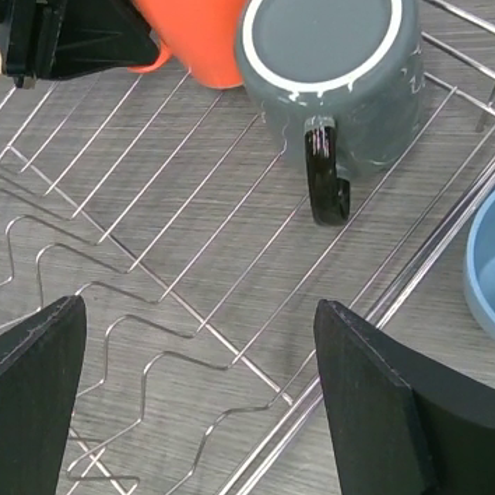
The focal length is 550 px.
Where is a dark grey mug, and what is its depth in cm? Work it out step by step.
Pixel: (327, 35)
Edge pixels: (265, 119), (419, 38)
Size in the image = sqrt((419 - 265)^2 + (119 - 38)^2) = 174 px
Physical size ≈ 7.4 cm
Distance = focal length * physical size / size in the image = 550 * 7.4 / 174 = 23.4 cm
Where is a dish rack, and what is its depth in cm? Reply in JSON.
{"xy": [129, 190], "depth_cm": 39.0}
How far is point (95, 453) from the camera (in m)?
0.355
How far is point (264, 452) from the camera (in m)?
0.319
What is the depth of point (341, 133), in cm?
24.9
